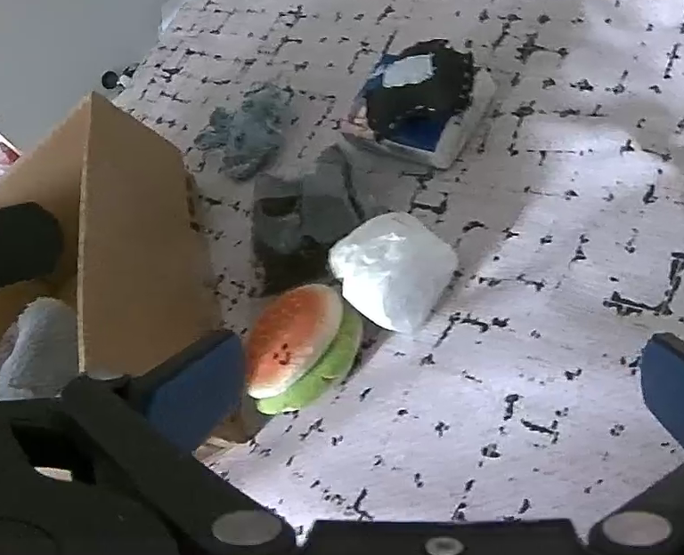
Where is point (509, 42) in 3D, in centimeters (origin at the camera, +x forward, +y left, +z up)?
(32.8, -8.7, 12.4)

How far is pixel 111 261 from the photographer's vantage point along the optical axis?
0.293 meters

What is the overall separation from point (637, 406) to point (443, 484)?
75mm

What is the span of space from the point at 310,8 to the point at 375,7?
0.061 meters

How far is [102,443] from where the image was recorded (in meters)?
0.076

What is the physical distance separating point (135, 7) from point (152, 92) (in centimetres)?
108.5

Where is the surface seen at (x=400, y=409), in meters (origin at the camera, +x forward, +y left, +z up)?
(0.254, -0.022, -0.051)

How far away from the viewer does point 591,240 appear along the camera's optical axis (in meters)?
0.238

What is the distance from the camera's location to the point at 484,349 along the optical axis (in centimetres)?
24.2

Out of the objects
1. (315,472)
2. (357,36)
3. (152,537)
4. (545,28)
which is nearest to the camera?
(152,537)

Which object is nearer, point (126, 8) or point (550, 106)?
point (550, 106)

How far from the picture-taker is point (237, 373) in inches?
5.21

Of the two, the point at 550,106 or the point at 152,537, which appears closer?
the point at 152,537

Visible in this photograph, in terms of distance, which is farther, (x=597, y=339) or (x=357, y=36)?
(x=357, y=36)

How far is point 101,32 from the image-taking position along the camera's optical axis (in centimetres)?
138.6

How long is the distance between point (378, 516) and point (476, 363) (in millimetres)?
70

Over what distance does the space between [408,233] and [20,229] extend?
0.523 ft

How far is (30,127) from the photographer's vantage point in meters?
1.355

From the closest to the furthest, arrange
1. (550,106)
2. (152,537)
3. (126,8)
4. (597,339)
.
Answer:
(152,537) → (597,339) → (550,106) → (126,8)

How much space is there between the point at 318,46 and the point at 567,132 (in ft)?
0.687

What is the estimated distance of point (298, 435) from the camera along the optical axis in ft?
0.941

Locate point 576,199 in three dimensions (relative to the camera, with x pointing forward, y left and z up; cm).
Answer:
(25.6, -9.5, 3.1)

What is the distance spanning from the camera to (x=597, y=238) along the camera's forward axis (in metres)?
0.237
